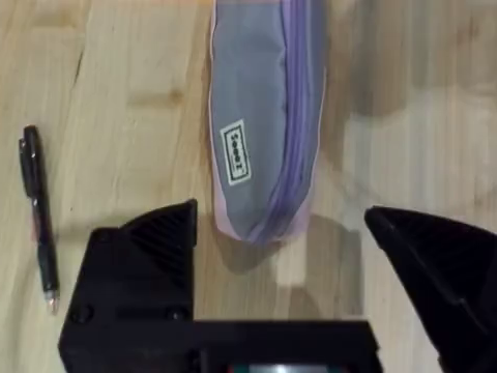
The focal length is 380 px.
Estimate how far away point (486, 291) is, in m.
0.12
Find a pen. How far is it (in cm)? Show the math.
Position in the image: (40, 219)
Edge pixels: (27, 127), (51, 307)
Size in the image = sqrt((51 - 27)^2 + (307 - 127)^2) = 182 px
True size: about 14.0 cm
Distance from the camera = focal length * true size / size in the image = 380 * 14.0 / 182 = 29.2 cm
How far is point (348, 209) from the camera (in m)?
0.30
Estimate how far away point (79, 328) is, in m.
0.09
